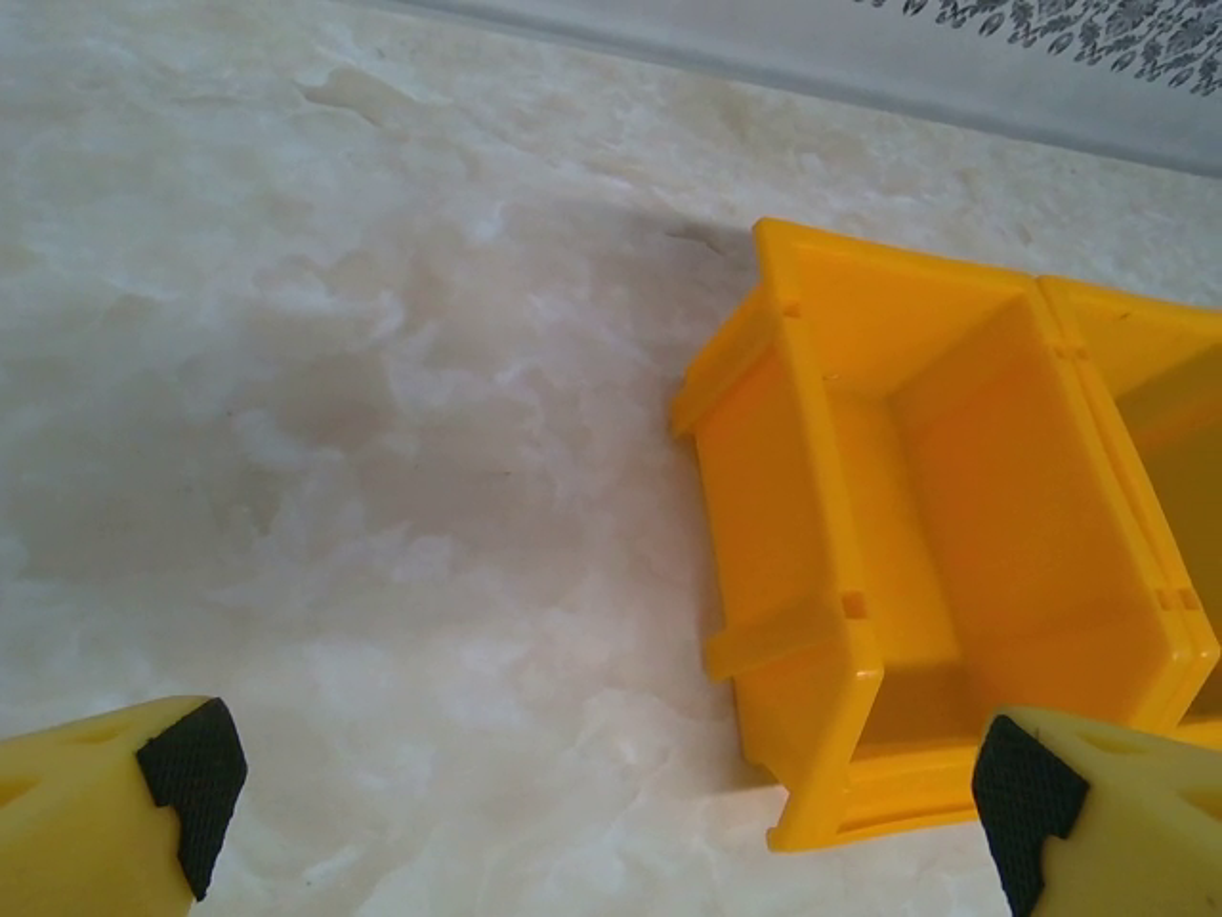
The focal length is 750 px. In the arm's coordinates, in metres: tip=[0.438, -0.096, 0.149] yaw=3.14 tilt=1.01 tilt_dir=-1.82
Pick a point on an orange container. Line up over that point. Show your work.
Orange container: at (900, 440)
Spot straight below the gripper: (424, 814)
Gap right in the picture ~ 0.181 m
Gap up in the picture ~ 0.149 m
Picture right, in the arm's axes = (cos(yaw), sin(yaw)) = (cos(3.14), sin(3.14)) = (-1.000, 0.002)
Picture up, in the arm's axes = (-sin(yaw), cos(yaw)) = (-0.002, -1.000)
Move = gap right * picture right + gap up * picture up = 0.181 * (-1.000, 0.002) + 0.149 * (-0.002, -1.000) = (-0.181, -0.149) m
Goal = tip + move = (0.438, -0.096) + (-0.181, -0.149) = (0.257, -0.245) m
Length of the move = sqrt((-0.181)**2 + (-0.149)**2) = 0.234 m
Lined up before the move (within 0.02 m)? 0.234 >= 0.02, so no
